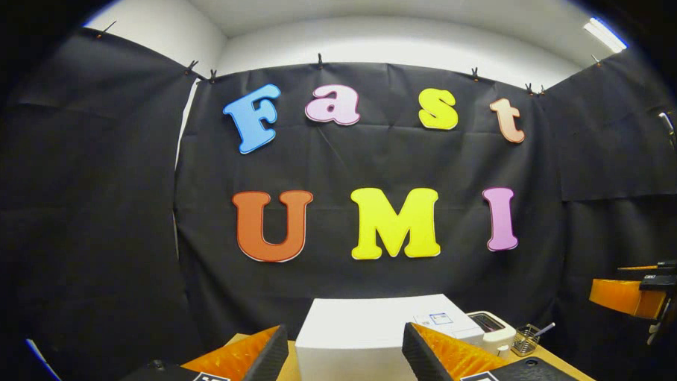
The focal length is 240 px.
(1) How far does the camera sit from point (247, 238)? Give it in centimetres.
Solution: 79.3 centimetres.
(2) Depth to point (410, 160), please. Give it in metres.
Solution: 0.874 metres.
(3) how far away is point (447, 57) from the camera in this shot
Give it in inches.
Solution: 39.1 inches.
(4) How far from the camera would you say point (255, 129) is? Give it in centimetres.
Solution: 88.8 centimetres.
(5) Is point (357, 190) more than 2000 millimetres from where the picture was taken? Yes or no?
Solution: No.
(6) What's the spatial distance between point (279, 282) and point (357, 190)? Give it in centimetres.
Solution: 46.8 centimetres.
